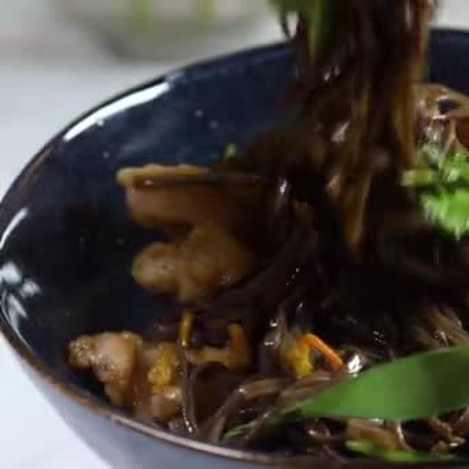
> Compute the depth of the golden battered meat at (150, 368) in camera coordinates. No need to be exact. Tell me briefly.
It's 43 cm away.
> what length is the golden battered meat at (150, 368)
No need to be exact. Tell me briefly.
My estimate is 4 cm.
